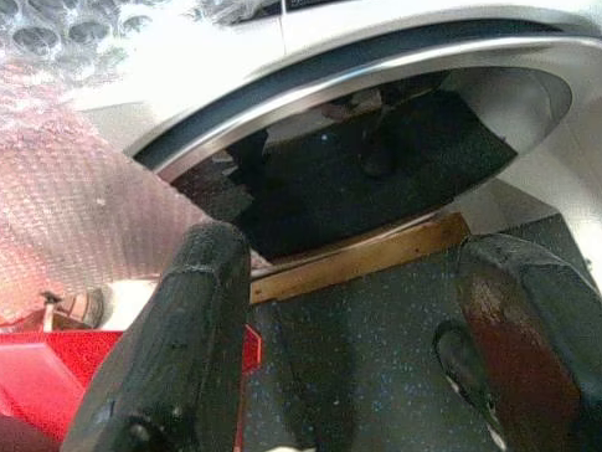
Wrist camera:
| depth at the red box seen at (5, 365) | 28.1 centimeters |
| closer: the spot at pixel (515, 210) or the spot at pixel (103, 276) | the spot at pixel (103, 276) |
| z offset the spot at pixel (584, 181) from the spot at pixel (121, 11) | 58.0 centimeters |
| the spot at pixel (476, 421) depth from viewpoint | 70.2 centimeters |
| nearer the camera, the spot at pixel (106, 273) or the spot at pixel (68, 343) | the spot at pixel (68, 343) |
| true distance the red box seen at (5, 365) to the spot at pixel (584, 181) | 71.8 centimeters |
